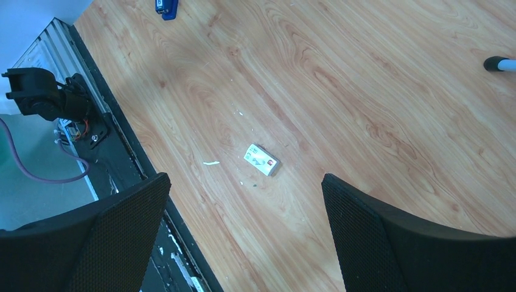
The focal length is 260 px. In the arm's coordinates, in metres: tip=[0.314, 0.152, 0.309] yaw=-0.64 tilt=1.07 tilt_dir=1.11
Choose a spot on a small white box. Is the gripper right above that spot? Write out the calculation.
Small white box: at (264, 161)
Going straight down, the gripper lands at: (310, 186)
Gap right in the picture ~ -0.072 m
Gap up in the picture ~ 0.041 m
Picture right, in the arm's axes = (cos(yaw), sin(yaw)) = (cos(-0.64), sin(-0.64)) = (0.802, -0.597)
Picture up, in the arm's axes = (-sin(yaw), cos(yaw)) = (0.597, 0.802)
Move = gap right * picture right + gap up * picture up = -0.072 * (0.802, -0.597) + 0.041 * (0.597, 0.802) = (-0.033, 0.076) m
Target = tip + move = (0.314, 0.152) + (-0.033, 0.076) = (0.281, 0.228) m
Length of the move = sqrt((-0.033)**2 + 0.076**2) = 0.083 m
Lined up (within 0.02 m)? 0.083 >= 0.02, so no
